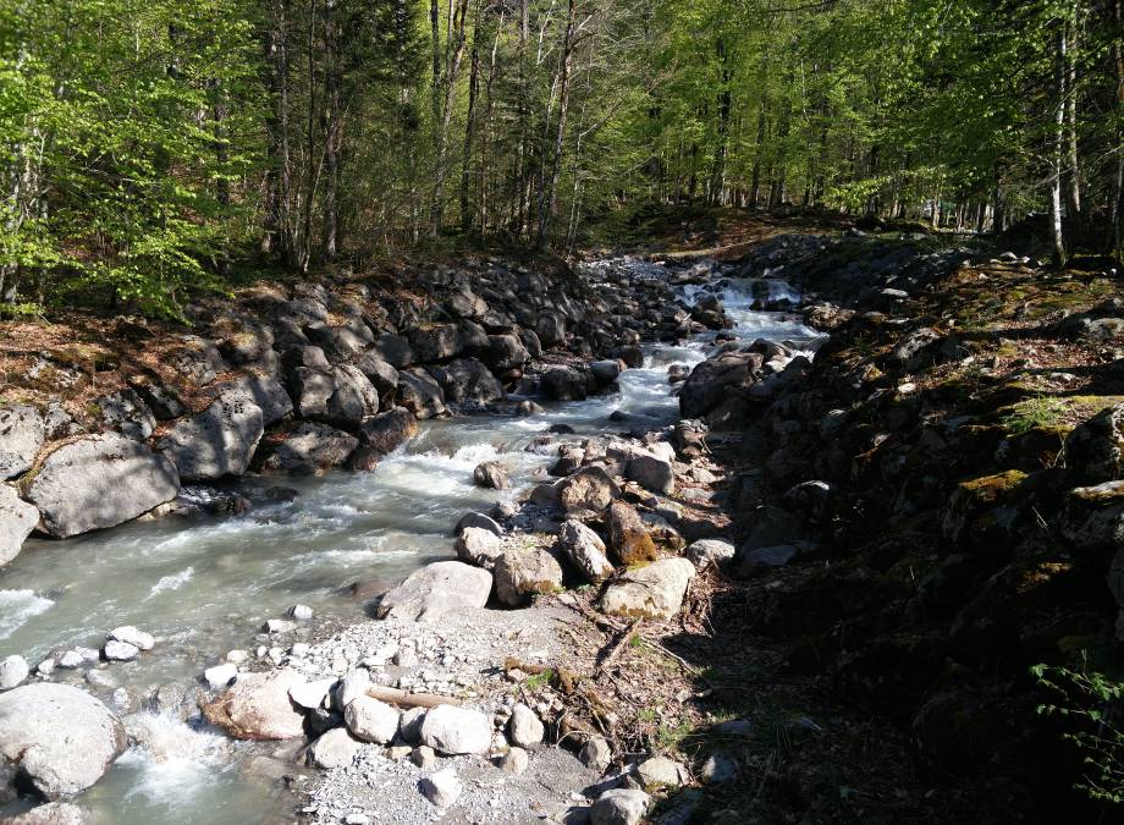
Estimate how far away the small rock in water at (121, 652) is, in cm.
609.4
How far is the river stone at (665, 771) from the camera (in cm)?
455.7
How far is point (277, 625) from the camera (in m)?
6.65
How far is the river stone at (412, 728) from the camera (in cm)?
507.4
